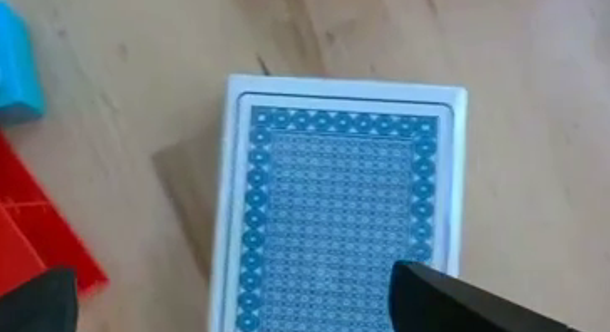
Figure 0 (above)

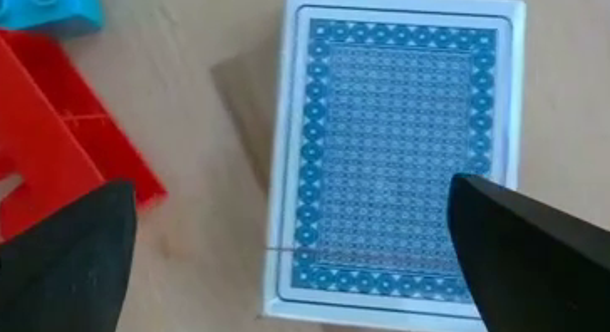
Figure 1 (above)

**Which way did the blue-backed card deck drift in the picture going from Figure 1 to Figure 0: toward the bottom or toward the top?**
toward the bottom

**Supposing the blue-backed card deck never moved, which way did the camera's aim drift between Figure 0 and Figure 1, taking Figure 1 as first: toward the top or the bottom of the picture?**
the top

